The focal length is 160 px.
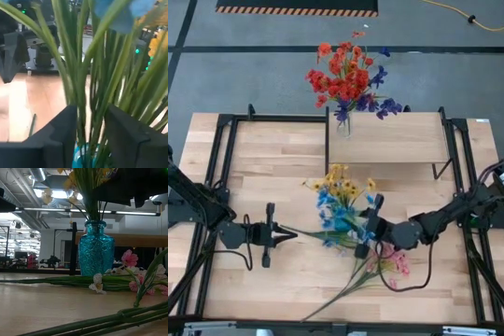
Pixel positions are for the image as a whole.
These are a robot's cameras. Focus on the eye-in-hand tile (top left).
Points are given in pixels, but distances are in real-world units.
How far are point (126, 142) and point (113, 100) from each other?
42mm

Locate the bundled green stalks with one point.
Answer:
[84, 100]

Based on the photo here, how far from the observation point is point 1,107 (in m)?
0.349

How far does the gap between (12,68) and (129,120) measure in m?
0.199

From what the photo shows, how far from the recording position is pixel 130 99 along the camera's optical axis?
0.113m

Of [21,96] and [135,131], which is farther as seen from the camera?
[21,96]

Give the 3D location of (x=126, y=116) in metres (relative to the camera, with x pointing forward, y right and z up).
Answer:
(0.082, 0.022, -0.016)

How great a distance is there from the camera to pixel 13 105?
0.364 meters

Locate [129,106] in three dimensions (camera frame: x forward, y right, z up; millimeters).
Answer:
(113, 32, -16)

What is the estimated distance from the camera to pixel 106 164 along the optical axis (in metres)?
0.123

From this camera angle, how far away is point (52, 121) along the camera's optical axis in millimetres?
73

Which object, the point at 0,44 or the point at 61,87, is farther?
the point at 61,87

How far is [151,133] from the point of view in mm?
65

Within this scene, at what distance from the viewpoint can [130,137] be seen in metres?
0.067

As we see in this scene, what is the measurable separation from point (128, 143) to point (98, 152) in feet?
0.186

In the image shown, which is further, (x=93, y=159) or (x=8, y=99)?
(x=8, y=99)

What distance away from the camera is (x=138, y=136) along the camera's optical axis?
63 millimetres
